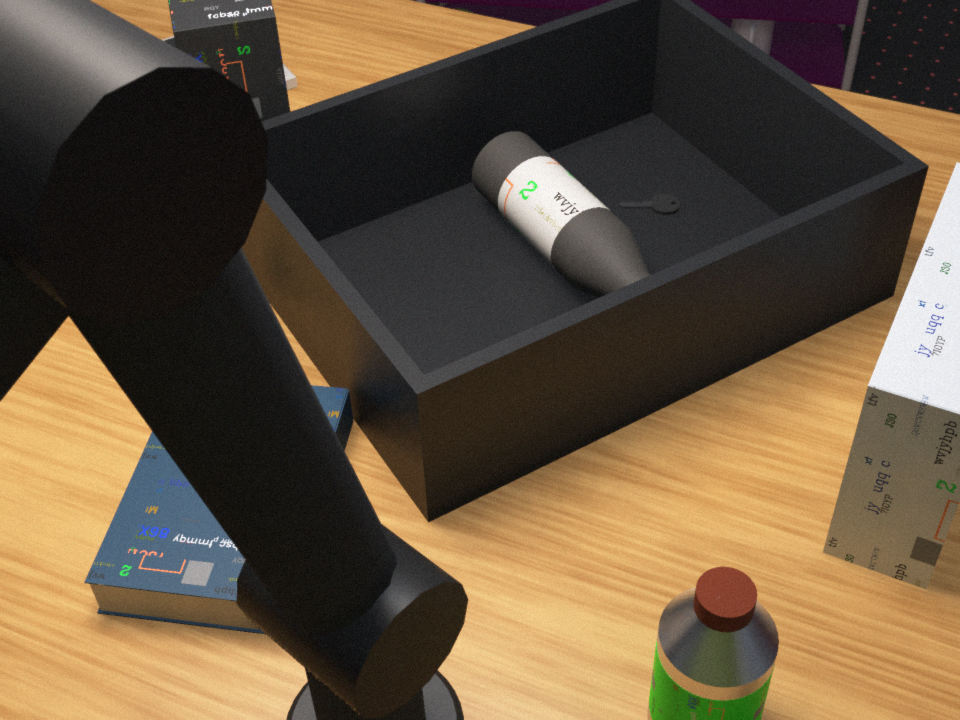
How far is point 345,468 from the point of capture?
0.502 metres

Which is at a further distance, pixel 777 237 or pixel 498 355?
pixel 777 237

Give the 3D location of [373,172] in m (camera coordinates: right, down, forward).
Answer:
(-0.084, -0.147, 1.003)

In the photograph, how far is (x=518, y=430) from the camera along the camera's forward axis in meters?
0.811

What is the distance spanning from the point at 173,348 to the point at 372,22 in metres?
0.928

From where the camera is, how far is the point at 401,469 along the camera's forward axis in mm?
828

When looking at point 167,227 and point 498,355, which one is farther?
point 498,355

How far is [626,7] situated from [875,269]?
0.299 metres

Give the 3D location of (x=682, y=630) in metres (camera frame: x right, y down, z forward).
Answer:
(0.102, 0.136, 0.643)

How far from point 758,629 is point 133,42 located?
0.442m

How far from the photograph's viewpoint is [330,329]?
847mm

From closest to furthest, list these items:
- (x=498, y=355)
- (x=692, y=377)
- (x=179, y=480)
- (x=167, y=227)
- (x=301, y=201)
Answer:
(x=167, y=227), (x=498, y=355), (x=179, y=480), (x=692, y=377), (x=301, y=201)

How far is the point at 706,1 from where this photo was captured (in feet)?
7.889

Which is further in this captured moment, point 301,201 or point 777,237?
point 301,201

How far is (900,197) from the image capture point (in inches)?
34.63

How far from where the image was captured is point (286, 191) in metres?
0.970

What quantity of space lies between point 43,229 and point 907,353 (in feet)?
1.710

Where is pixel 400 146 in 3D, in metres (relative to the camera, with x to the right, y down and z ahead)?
(-0.062, -0.167, 1.002)

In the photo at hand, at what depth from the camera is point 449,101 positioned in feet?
3.280

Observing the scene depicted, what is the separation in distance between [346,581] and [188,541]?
0.272 m

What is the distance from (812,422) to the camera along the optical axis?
0.872 meters

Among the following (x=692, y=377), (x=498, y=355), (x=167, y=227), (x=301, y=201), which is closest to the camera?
(x=167, y=227)

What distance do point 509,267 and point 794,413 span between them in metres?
0.247
